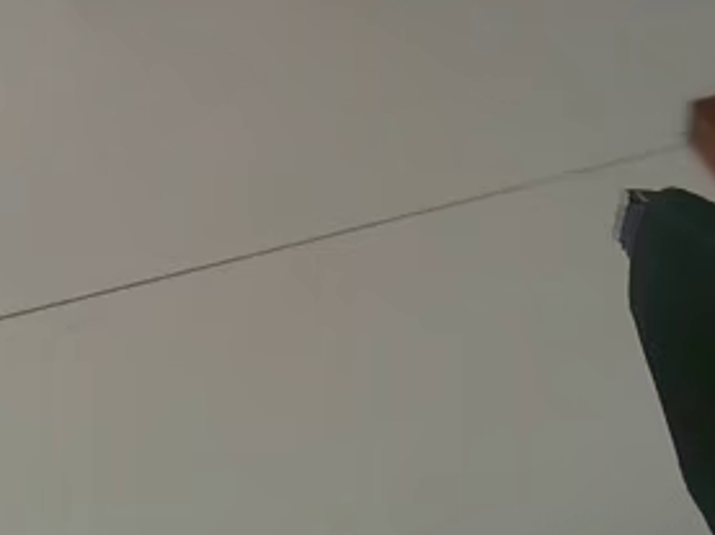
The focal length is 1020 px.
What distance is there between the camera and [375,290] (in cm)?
29.9

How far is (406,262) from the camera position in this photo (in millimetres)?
305

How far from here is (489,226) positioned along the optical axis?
0.310m

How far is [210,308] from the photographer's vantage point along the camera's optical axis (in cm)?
30.5

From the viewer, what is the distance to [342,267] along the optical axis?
308mm

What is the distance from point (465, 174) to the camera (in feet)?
1.069

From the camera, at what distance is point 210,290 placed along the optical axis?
0.309 metres

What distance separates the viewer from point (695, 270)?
0.092 m

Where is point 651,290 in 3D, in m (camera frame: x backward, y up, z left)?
(-0.103, -0.002, -0.028)

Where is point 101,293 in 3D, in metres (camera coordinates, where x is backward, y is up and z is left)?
(-0.317, -0.009, 0.080)

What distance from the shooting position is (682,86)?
13.12 inches
